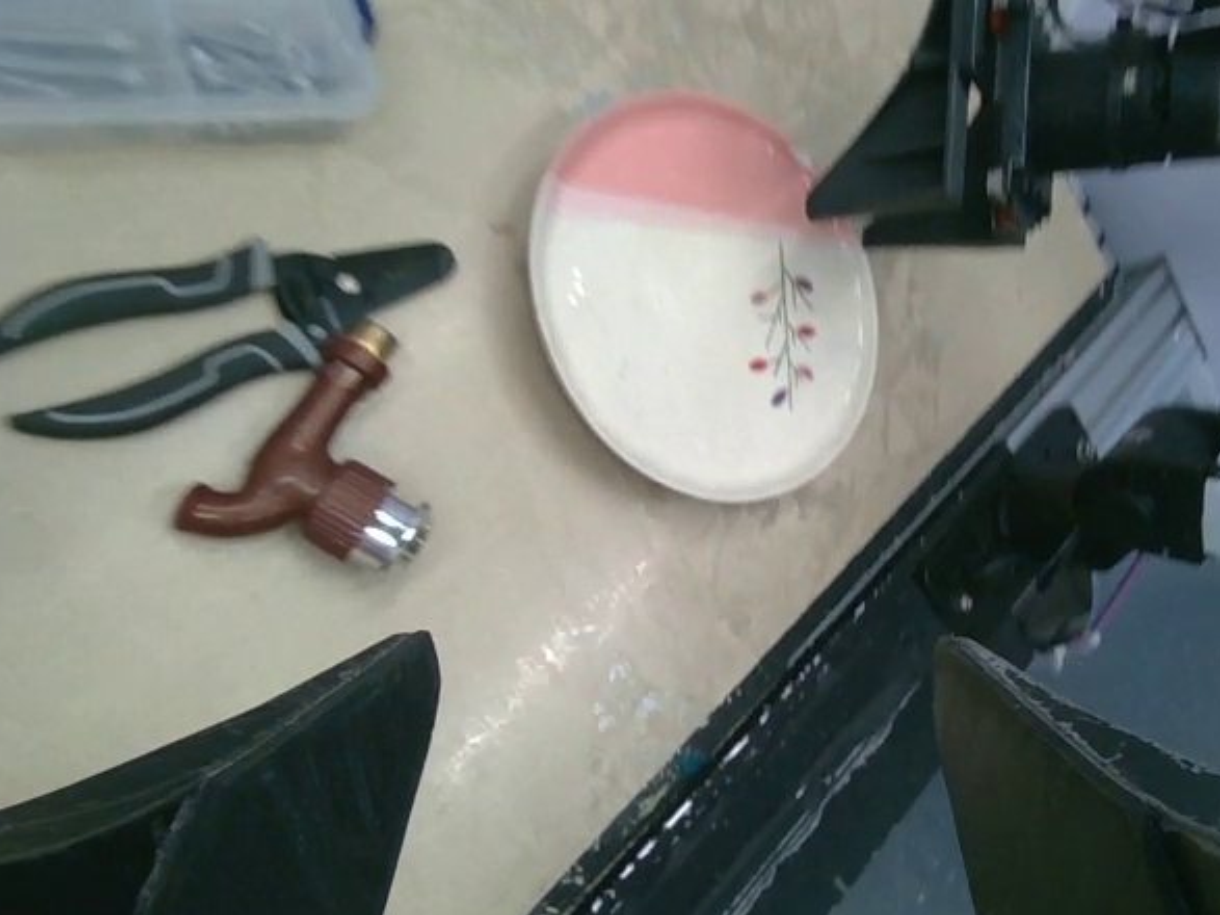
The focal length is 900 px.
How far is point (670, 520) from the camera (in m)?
0.463
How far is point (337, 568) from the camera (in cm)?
37.1
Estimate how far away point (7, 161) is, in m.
0.319
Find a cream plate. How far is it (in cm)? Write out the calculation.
Location: (699, 292)
Edge pixels: (578, 132), (823, 467)
Size in pixels = √((823 - 578)² + (467 - 132)²) = 415 px
Physical size ≈ 20.9 cm
Distance = focal length × physical size / size in pixels = 900 × 20.9 / 415 = 45.3 cm
